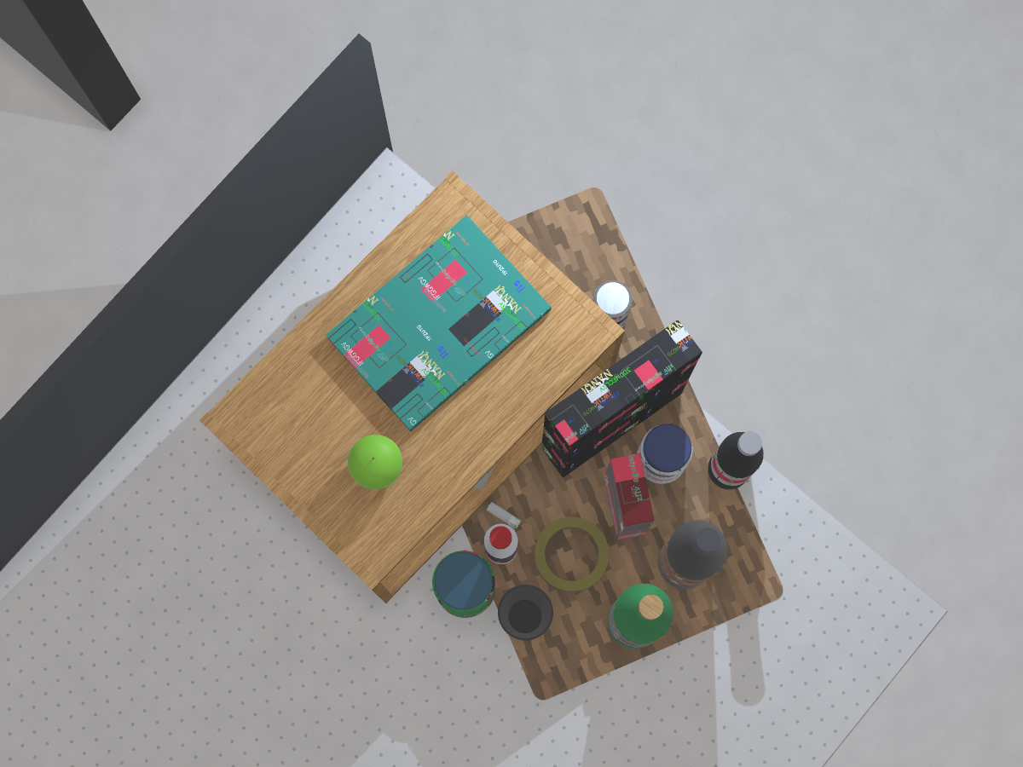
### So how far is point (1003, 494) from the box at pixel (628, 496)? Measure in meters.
1.15 m

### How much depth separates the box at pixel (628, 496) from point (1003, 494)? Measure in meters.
0.88 m

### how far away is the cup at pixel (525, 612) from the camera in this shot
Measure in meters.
2.43 m

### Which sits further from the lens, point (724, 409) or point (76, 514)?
Point (724, 409)

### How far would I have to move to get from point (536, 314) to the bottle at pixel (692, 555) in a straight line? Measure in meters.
0.37 m

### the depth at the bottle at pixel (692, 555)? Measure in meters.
2.21 m

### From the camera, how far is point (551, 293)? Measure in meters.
2.26 m

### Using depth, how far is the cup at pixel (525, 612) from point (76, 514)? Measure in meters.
0.65 m

